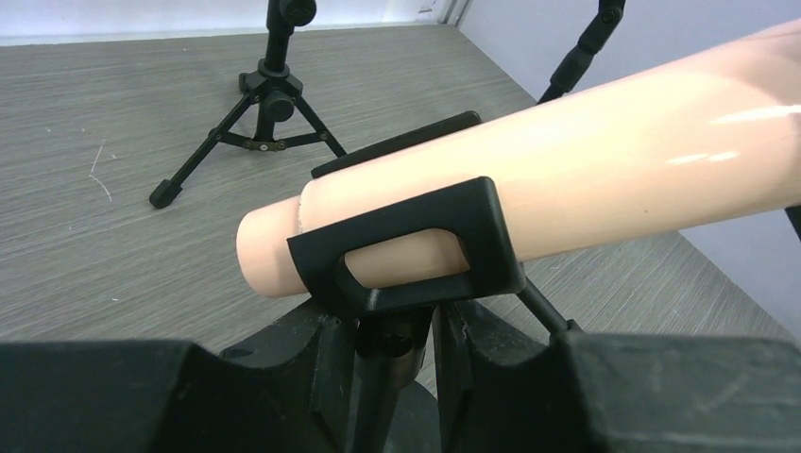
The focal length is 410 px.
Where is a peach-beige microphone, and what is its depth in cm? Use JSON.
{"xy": [660, 153], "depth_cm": 6.9}
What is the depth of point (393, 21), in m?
0.627
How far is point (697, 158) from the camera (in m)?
0.069
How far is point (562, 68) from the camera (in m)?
0.388
